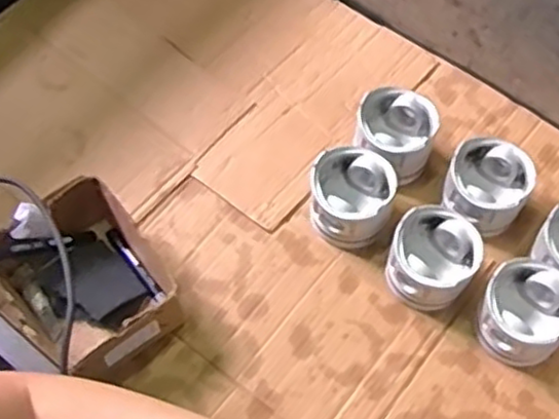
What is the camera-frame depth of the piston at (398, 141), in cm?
94.9
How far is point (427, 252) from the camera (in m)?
0.828
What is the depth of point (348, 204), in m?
0.866
